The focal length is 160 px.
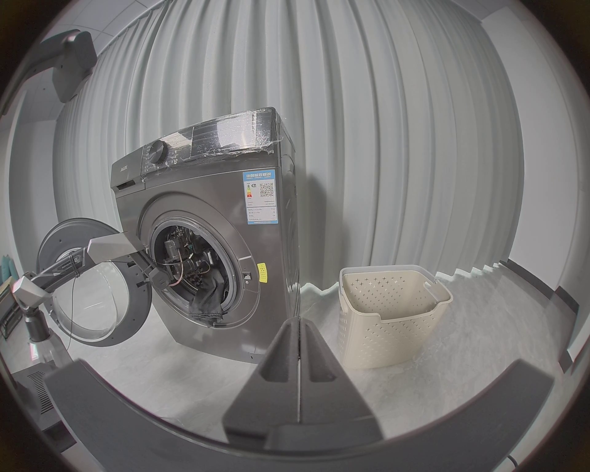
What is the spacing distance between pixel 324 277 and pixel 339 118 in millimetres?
908

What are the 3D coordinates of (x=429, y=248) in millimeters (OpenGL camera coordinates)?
(906, -86, -890)

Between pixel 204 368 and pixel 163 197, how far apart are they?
27.15 inches

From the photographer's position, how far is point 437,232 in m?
0.847

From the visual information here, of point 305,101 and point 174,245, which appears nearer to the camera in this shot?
point 174,245

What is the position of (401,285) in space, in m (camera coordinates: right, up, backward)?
(0.466, -0.217, -0.614)

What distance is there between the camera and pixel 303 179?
2.698 ft

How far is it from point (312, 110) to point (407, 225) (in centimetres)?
84.5

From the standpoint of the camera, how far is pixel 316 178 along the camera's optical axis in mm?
801

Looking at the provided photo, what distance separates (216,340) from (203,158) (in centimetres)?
61.8

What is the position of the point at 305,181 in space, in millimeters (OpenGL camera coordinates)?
(54, 292, -823)

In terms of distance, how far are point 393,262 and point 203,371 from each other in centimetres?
117.1

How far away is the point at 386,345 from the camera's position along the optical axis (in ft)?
1.434

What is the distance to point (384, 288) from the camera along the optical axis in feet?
2.065

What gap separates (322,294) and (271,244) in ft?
2.474

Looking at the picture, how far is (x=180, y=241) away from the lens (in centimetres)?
42.5

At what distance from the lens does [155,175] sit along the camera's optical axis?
30.7 cm

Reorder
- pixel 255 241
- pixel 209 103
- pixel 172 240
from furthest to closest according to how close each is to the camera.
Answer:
pixel 209 103, pixel 172 240, pixel 255 241

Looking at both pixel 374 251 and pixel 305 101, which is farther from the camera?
pixel 374 251

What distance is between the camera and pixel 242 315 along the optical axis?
1.451ft

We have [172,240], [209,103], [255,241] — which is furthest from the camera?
[209,103]

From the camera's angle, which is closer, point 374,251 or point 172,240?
point 172,240

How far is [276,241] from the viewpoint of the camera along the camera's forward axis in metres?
0.346
